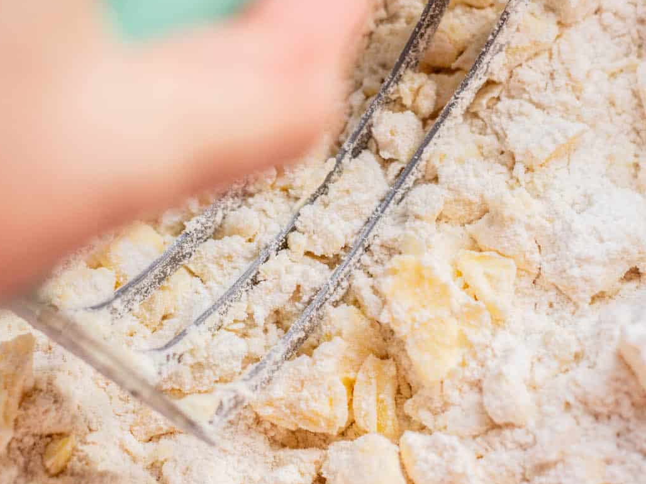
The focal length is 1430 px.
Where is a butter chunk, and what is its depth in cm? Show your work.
Location: (428, 315)
Endpoints: (407, 255), (448, 373)
Size in the image = √((448 - 407)² + (373 - 255)²) = 125 px
Real size ≈ 1.7 cm
Depth = focal length · real size / size in the image = 1430 · 1.7 / 125 = 19.4 cm
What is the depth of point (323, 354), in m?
0.196
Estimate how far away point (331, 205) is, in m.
0.206
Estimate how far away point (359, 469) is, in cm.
18.5
